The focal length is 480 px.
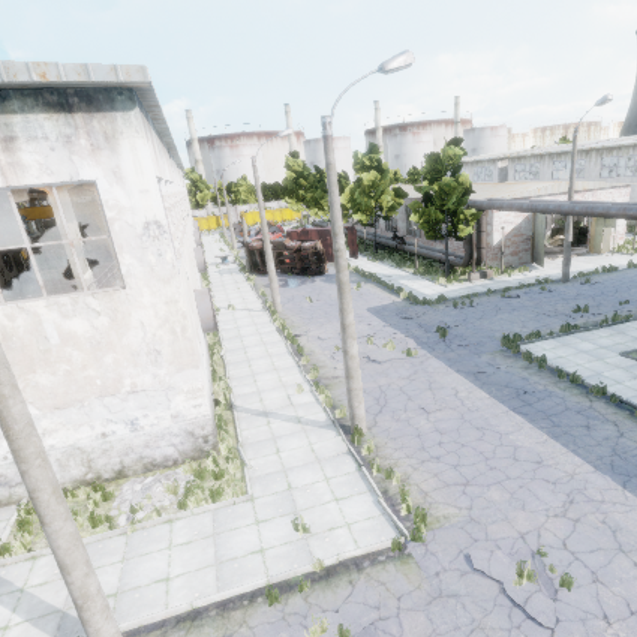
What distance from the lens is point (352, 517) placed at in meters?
11.0

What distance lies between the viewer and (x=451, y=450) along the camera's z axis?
13205mm

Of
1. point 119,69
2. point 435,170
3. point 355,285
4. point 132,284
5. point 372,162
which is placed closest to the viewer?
point 119,69

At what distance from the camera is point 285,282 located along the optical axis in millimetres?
39955

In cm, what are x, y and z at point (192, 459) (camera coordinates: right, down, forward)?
(-374, 432, 1461)

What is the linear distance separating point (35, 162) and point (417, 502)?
11.9 m

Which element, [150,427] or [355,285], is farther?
[355,285]

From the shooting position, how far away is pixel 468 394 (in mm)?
16435

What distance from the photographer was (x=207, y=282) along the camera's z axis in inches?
1635

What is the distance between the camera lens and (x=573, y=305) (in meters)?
25.1

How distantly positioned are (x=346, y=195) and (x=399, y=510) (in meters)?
44.0

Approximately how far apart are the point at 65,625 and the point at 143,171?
10.1 metres

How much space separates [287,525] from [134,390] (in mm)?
5807

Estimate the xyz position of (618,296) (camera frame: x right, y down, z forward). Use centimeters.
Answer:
(1696, -125, 2569)

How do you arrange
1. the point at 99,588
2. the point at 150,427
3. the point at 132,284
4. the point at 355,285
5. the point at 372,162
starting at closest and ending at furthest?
the point at 99,588
the point at 132,284
the point at 150,427
the point at 355,285
the point at 372,162

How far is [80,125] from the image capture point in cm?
1213

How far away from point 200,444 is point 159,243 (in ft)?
19.3

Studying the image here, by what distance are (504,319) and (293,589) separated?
18.8 m

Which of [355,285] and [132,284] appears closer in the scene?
[132,284]

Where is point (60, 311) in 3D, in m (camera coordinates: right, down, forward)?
(-6.38, -0.10, 12.90)

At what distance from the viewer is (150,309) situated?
1337cm

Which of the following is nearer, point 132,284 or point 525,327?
point 132,284

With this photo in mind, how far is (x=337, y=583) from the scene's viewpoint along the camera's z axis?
918cm
